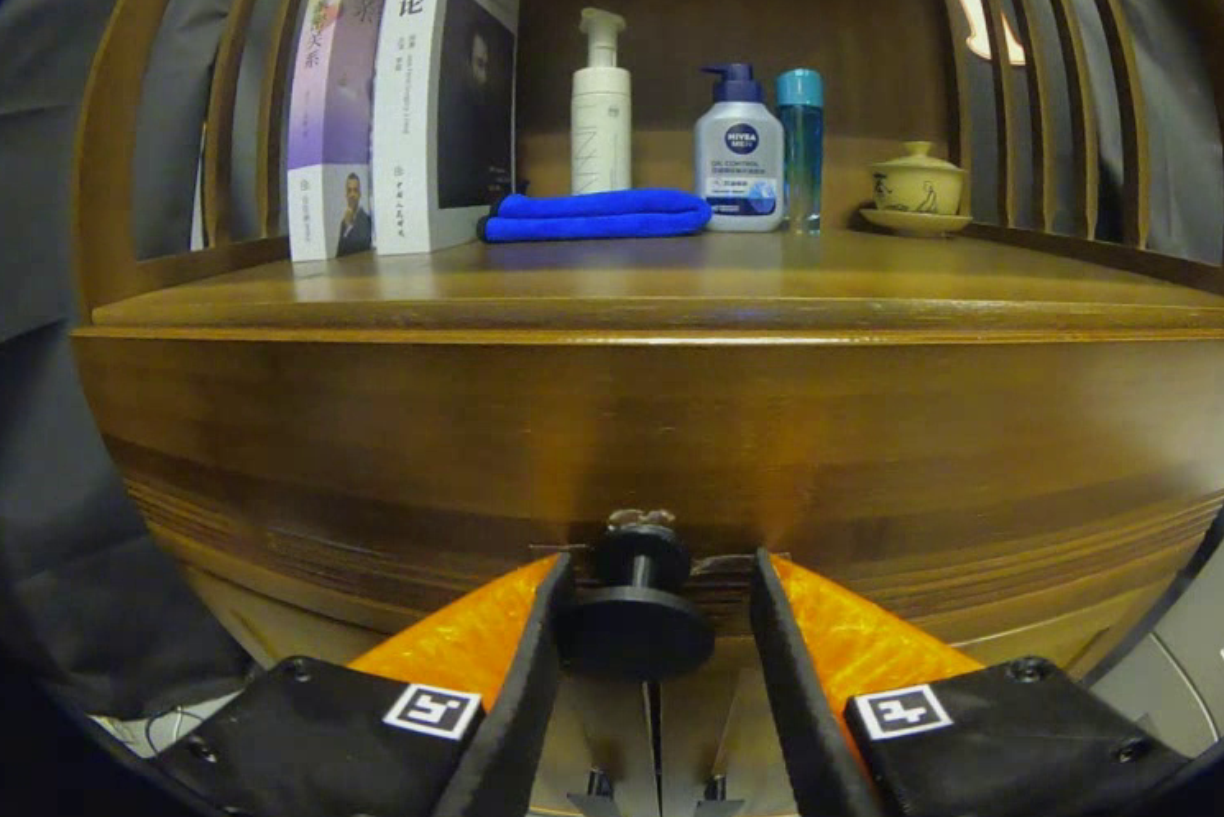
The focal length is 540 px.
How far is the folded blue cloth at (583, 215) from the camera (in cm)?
32.2
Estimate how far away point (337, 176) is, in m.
0.26
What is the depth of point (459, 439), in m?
0.13
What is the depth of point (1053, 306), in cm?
12.8
